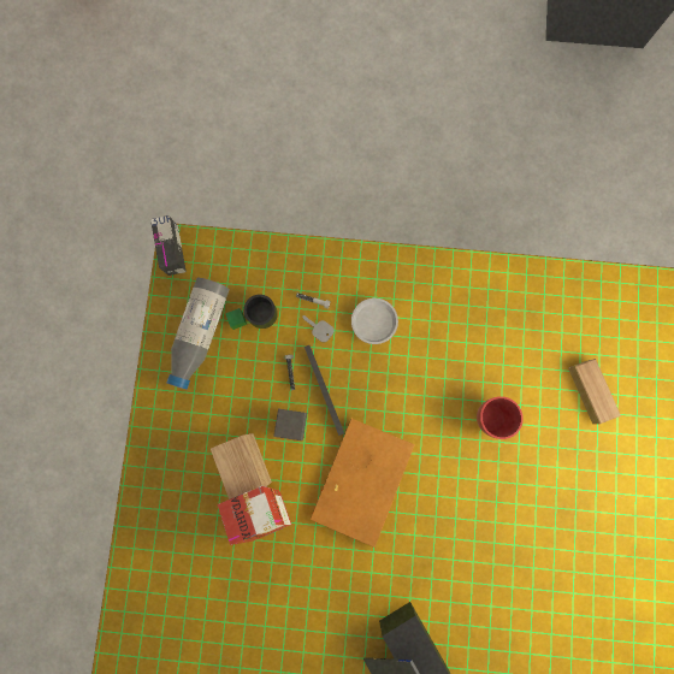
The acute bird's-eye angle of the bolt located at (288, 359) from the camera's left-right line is 81 deg.
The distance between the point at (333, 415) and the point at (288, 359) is 106 mm.
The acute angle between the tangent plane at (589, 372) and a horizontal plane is 0 deg.
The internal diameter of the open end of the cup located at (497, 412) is 52 mm.
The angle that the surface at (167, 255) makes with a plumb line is 90 deg.
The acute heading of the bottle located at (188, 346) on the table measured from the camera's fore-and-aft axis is 20 deg.
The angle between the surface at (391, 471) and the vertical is 90 deg.
